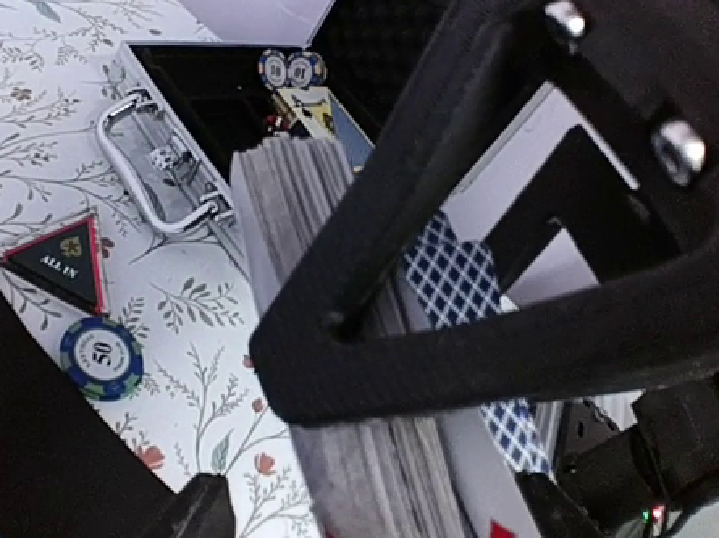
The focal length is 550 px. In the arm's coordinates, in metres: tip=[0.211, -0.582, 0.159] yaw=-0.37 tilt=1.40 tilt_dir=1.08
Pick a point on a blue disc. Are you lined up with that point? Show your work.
Blue disc: pixel (102, 357)
Where the gripper would land if lowered straight down: (370, 499)
Gap right in the picture ≈ -0.050 m
Gap up in the picture ≈ 0.096 m
Picture right, in the arm's axes = (cos(yaw), sin(yaw)) = (cos(-0.37), sin(-0.37)) = (0.932, -0.362)
Picture up, in the arm's axes = (-sin(yaw), cos(yaw)) = (0.362, 0.932)
Move = gap right · picture right + gap up · picture up = -0.050 · (0.932, -0.362) + 0.096 · (0.362, 0.932) = (-0.012, 0.108) m
Target = tip + move = (0.211, -0.582) + (-0.012, 0.108) = (0.199, -0.474) m
Length of the move = √((-0.012)² + 0.108²) = 0.109 m
Lined up (within 0.02 m)? 0.109 ≥ 0.02, so no
